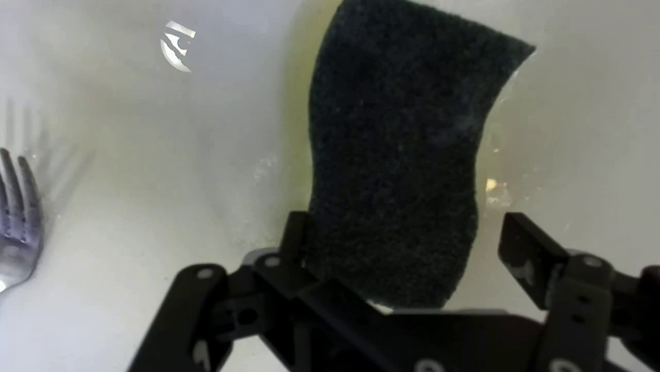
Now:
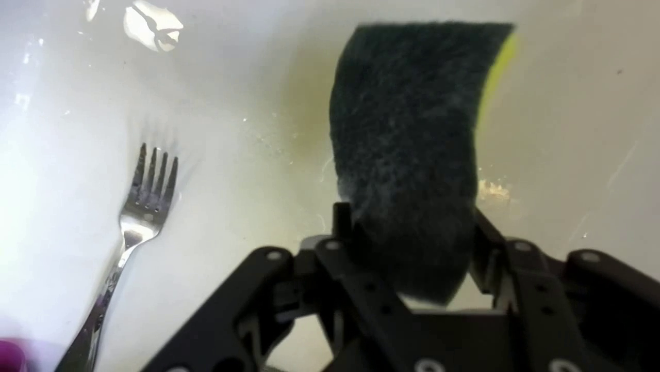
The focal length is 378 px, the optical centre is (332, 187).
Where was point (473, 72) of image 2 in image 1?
moved
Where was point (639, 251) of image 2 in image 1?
out of view
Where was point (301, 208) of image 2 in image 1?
[247, 233]
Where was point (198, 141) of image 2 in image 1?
[80, 132]
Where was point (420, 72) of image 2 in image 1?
moved
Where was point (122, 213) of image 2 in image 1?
out of view
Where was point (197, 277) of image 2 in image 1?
[95, 336]
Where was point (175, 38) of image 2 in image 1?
out of view
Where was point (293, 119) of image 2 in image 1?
[227, 98]
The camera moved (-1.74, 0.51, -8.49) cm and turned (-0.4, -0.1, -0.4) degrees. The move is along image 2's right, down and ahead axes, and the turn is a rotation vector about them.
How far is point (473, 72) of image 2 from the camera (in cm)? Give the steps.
In image 1: it moved, so can't triangulate
Estimated depth ~ 12.8 cm
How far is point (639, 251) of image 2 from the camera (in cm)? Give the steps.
In image 1: out of view, so can't triangulate
Estimated depth ~ 27.6 cm
